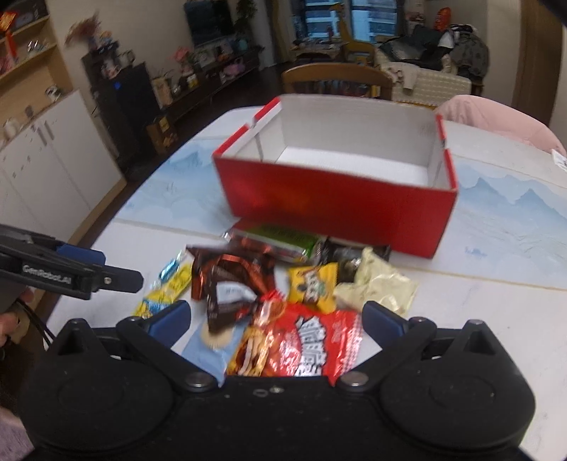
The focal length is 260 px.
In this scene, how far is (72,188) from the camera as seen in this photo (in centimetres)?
149.5

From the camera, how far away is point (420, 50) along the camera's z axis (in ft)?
5.588

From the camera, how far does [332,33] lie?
10.411 ft

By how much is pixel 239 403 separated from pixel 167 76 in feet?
11.024

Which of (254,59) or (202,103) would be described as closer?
(202,103)

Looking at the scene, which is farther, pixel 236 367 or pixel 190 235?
pixel 190 235

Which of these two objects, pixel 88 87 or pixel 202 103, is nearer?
pixel 88 87

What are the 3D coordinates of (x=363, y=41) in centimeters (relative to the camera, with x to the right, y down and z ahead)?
(147.3, -346.2, 342.4)

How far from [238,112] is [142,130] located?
189.2 cm

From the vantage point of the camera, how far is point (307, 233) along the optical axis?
318 millimetres

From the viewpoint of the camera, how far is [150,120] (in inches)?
82.22

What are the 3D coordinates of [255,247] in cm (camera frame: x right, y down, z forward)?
(-2.7, 0.7, 30.9)

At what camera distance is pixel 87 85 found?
1.577 m

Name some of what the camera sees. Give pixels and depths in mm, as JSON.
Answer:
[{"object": "empty box", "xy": [337, 213], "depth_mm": 288}, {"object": "red crisp bag", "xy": [312, 344], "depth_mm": 219}]

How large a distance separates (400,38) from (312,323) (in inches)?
117.30

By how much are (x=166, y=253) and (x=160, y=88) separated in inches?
101.49

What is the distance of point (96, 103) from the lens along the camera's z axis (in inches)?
67.38

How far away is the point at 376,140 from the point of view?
406 millimetres
